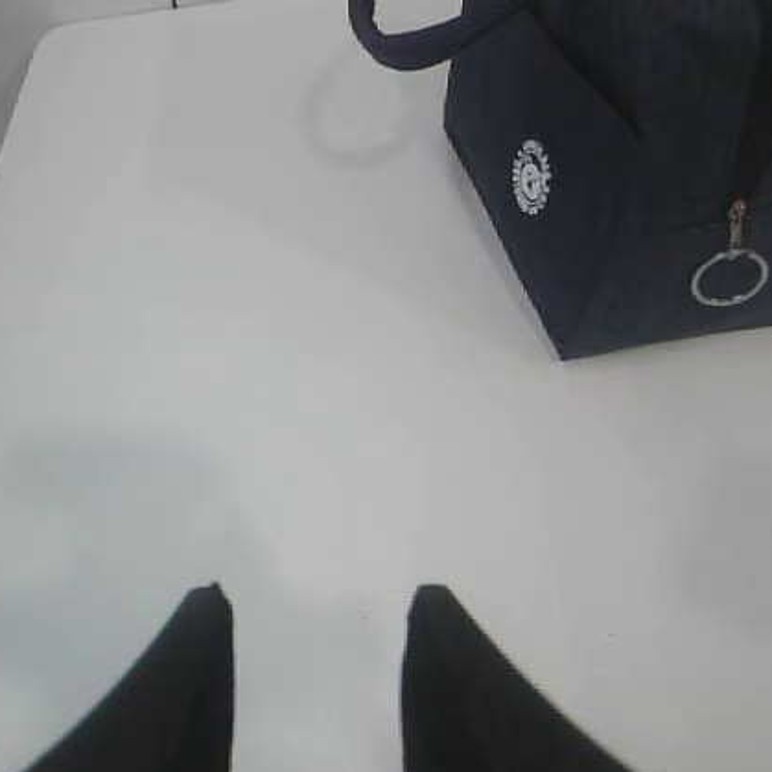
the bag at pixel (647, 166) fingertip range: 293 mm.
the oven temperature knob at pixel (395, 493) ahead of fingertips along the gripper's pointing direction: No oven temperature knob visible.
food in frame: No.
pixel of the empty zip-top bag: Empty zip-top bag not found.
